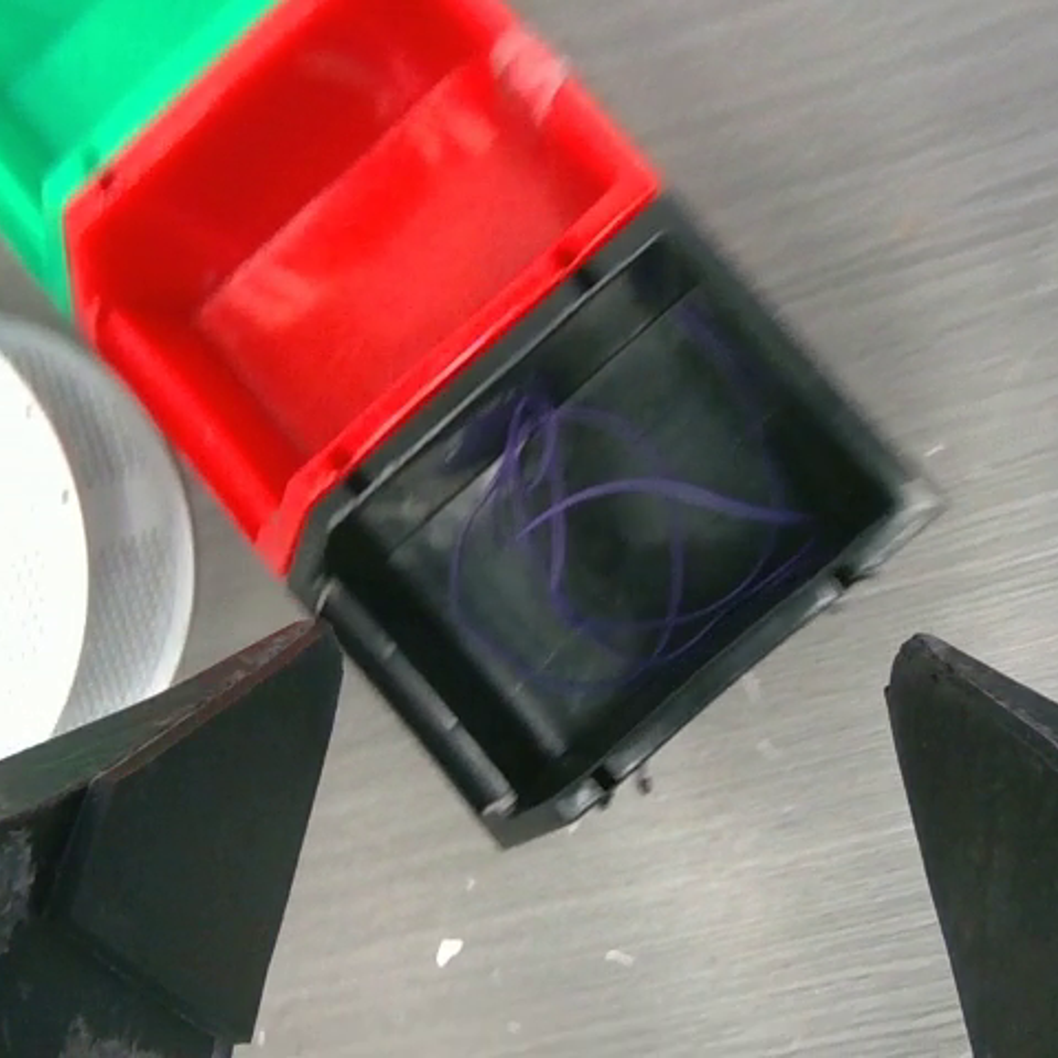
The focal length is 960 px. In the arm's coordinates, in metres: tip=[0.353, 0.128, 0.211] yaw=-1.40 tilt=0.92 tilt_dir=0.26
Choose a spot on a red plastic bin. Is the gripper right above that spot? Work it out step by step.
Red plastic bin: at (382, 177)
Where the gripper would land: (682, 610)
Gap right in the image ≈ -0.112 m
Gap up in the image ≈ 0.162 m
Image right, in the arm's axes = (cos(yaw), sin(yaw)) = (cos(-1.40), sin(-1.40)) = (0.170, -0.985)
Image up, in the arm's axes = (-sin(yaw), cos(yaw)) = (0.985, 0.170)
Move = gap right · image right + gap up · image up = -0.112 · (0.170, -0.985) + 0.162 · (0.985, 0.170) = (0.141, 0.138) m
Goal = tip + move = (0.353, 0.128) + (0.141, 0.138) = (0.494, 0.266) m
Distance to move = √(0.141² + 0.138²) = 0.197 m
Lined up (within 0.02 m)? 0.197 ≥ 0.02, so no
